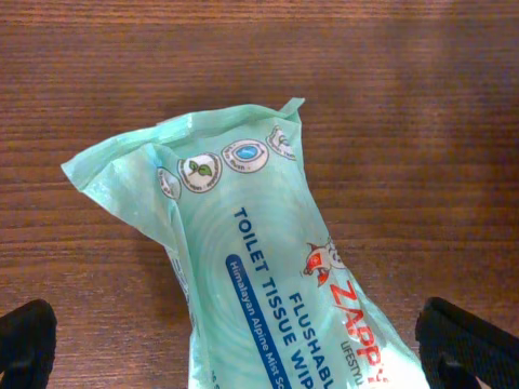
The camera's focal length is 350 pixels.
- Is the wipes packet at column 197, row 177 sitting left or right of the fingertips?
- Left
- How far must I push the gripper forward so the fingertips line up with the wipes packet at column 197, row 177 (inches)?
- 1.1 inches
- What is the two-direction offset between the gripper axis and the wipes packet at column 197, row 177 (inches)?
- 0.6 inches to the left / 1.1 inches up
